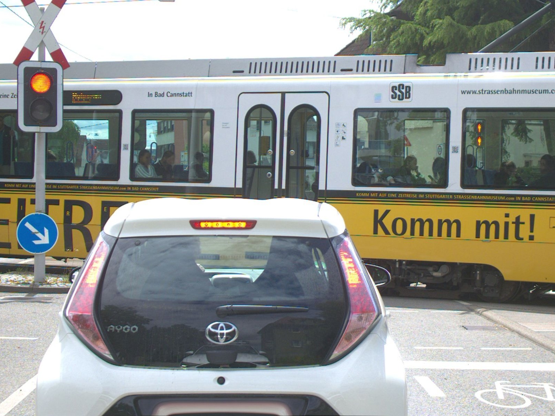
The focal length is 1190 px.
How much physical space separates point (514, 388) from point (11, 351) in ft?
15.2

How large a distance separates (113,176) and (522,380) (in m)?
11.2

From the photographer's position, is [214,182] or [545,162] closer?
[545,162]

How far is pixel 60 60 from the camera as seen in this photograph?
1690 cm

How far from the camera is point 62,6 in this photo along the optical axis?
17.2m

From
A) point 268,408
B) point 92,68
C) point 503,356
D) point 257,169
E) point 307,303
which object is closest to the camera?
point 268,408

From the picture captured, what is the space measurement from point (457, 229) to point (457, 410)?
357 inches

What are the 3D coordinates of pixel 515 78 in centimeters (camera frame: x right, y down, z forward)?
(343, -185, 1714)

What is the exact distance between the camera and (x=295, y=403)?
4.94 m

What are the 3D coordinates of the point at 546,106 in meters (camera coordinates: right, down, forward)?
(3.85, -1.45, 16.98)

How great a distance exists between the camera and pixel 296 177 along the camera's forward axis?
1832cm

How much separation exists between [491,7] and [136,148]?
29.7 ft

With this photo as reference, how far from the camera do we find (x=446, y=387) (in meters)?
9.42

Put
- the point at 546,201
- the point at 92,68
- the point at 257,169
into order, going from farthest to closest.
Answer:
the point at 92,68 → the point at 257,169 → the point at 546,201

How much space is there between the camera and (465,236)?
1740 centimetres

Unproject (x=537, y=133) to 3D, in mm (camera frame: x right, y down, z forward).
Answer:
(3725, -1054, 17053)

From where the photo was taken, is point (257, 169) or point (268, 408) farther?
point (257, 169)

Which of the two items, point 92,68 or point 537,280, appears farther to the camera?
point 92,68

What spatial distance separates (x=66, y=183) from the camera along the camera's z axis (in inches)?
791

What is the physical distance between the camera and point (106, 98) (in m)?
19.8

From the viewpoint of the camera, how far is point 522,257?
17061mm

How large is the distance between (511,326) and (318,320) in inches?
374

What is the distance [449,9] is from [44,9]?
454 inches
